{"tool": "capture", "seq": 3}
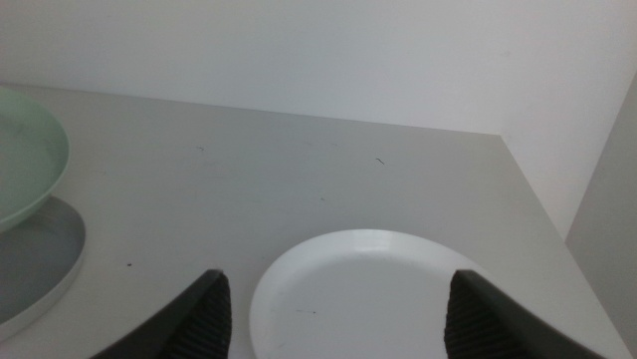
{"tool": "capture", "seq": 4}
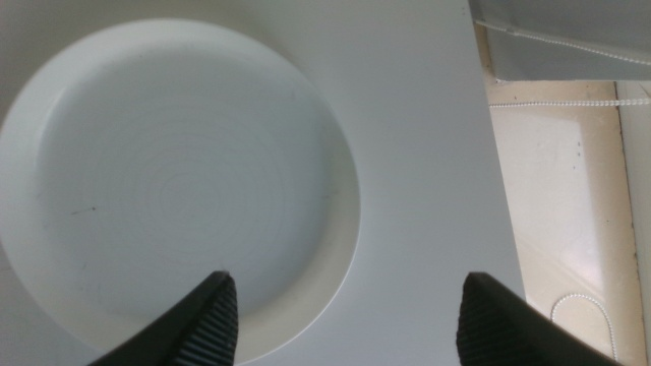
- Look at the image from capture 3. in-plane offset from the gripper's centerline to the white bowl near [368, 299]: Right by 3 centimetres, down by 14 centimetres.
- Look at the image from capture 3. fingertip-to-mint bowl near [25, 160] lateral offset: Left by 28 centimetres.
